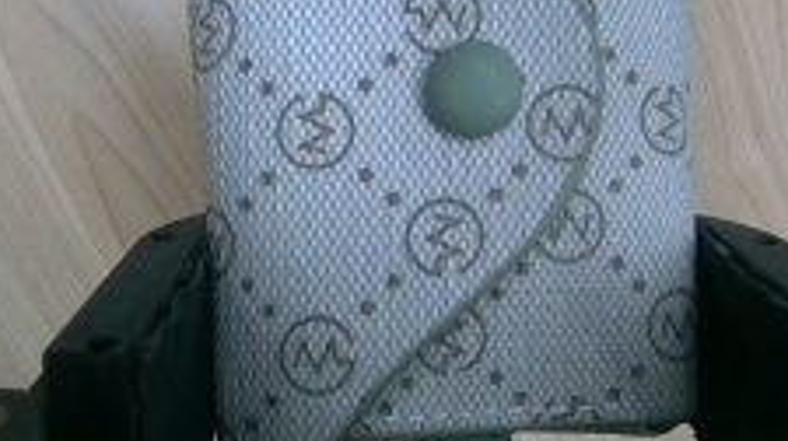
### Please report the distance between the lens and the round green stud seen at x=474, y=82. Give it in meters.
0.080 m.

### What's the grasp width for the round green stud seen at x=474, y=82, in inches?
0.4 in.

